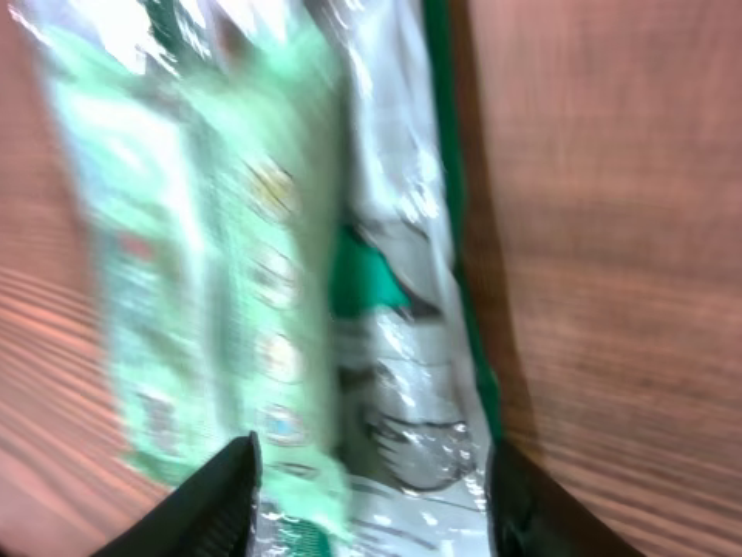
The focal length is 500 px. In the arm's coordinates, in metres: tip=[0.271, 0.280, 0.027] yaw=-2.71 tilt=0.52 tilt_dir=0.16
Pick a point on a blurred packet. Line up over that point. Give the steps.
Blurred packet: pixel (269, 279)
Spot straight below the gripper: (418, 408)
Offset right in the image ≈ -0.034 m
Offset up in the image ≈ 0.028 m
Image right, in the arm's axes = (cos(yaw), sin(yaw)) = (cos(-2.71), sin(-2.71)) = (-0.908, -0.418)
Image up, in the arm's axes = (-sin(yaw), cos(yaw)) = (0.418, -0.908)
Move = offset right × image right + offset up × image up = -0.034 × (-0.908, -0.418) + 0.028 × (0.418, -0.908) = (0.043, -0.011) m
Goal = tip + move = (0.271, 0.280) + (0.043, -0.011) = (0.314, 0.269) m
Length of the move = √(0.043² + (-0.011)²) = 0.044 m
Lined up before moving (within 0.02 m)? 0.044 ≥ 0.02, so no
